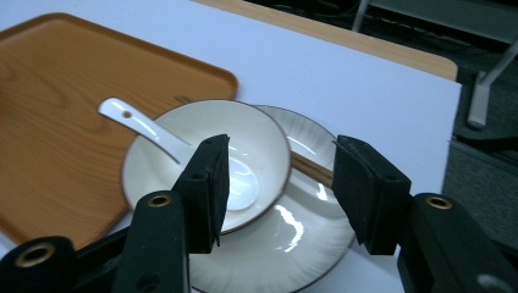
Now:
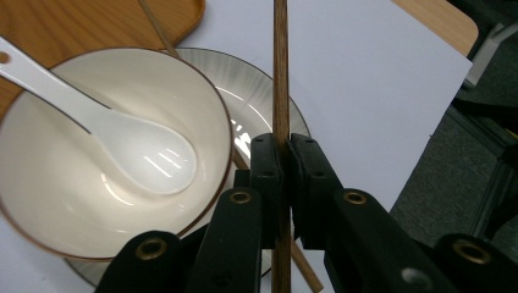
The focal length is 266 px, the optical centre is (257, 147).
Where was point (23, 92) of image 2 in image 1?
[137, 135]
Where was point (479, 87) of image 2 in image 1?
[489, 126]
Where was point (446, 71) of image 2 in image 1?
[442, 93]
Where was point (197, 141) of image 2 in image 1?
[255, 166]
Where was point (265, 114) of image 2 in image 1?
[303, 143]
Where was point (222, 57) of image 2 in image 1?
[261, 108]
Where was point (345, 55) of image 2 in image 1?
[353, 96]
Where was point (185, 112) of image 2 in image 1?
[242, 147]
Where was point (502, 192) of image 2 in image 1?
out of view
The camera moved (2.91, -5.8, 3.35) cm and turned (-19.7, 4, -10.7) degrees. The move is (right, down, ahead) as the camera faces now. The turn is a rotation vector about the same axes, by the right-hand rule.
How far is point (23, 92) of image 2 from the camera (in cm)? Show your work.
Match in image 1: (137, 135)
Lens distortion: small
Without the rotation = (137, 135) rotated by (19.7, -4, 10.7) degrees = (115, 8)
Disparity in x = 115 - 23 = 92 px
Pixels from centre = 115 - 257 = -142 px
Depth = (focal length * move right - pixels from centre * move ahead) / disparity = (266 * 2.91 - (-142) * 3.35) / 92 = (774.06 - (-475.7)) / 92 = 1249.76 / 92 = 13.6 cm
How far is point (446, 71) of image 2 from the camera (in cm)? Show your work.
Match in image 1: (442, 93)
Lens distortion: small
Without the rotation = (442, 93) rotated by (19.7, -4, 10.7) degrees = (450, 31)
Disparity in y = 31 - 71 = -40 px
Pixels from centre = 31 - 147 = -116 px
Depth = (focal length * move down - pixels from centre * move ahead) / disparity = (266 * (-5.8) - (-116) * 3.35) / (-40) = (-1542.8 - (-388.6)) / (-40) = -1154.2 / (-40) = 28.9 cm
